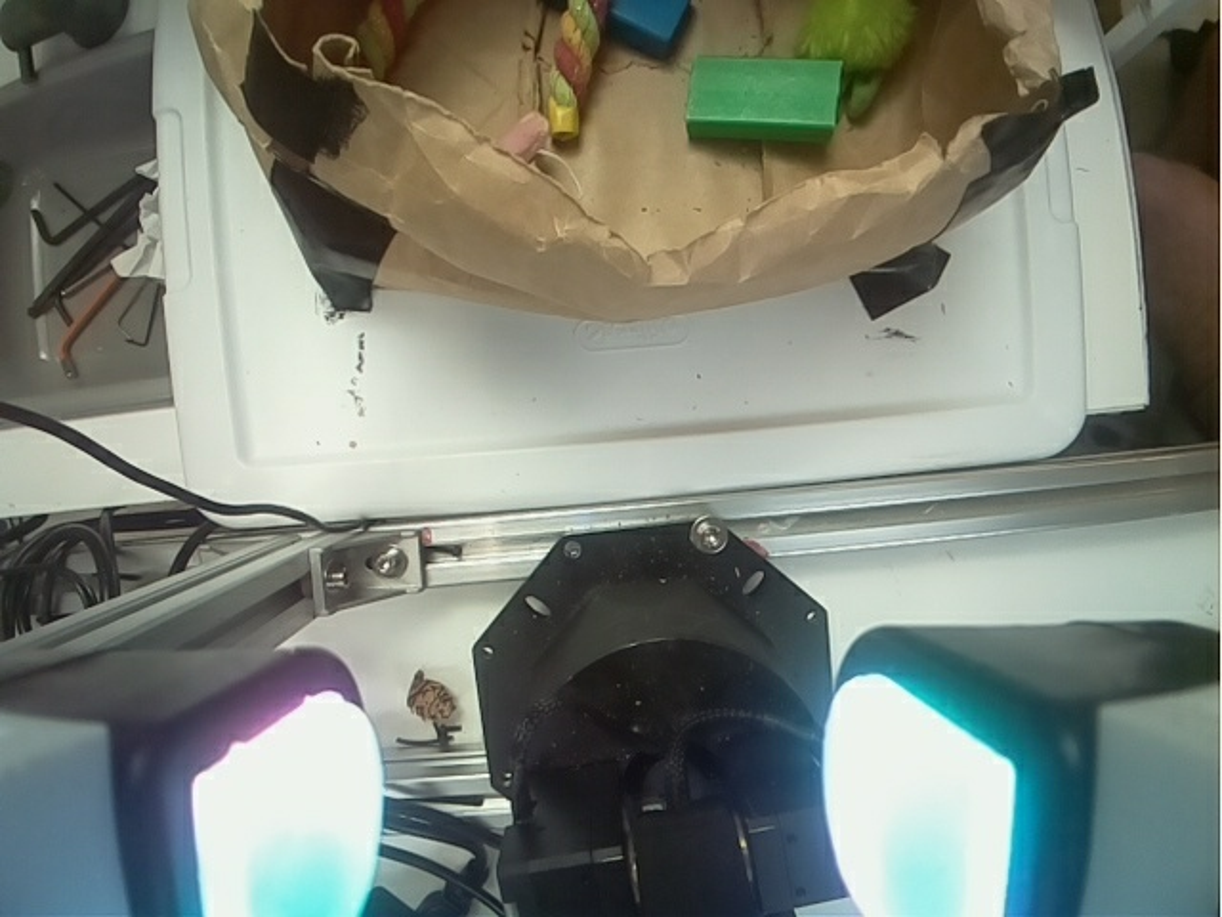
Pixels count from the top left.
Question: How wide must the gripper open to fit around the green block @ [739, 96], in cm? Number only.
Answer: 3.4

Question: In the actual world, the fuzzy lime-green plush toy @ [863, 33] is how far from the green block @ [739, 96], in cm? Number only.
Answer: 5.7

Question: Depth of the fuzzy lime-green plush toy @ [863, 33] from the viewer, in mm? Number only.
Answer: 253

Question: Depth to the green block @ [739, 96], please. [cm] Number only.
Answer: 27.1

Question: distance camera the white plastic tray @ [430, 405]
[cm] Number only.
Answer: 30.2

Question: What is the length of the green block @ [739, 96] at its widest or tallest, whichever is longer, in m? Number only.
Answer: 0.064

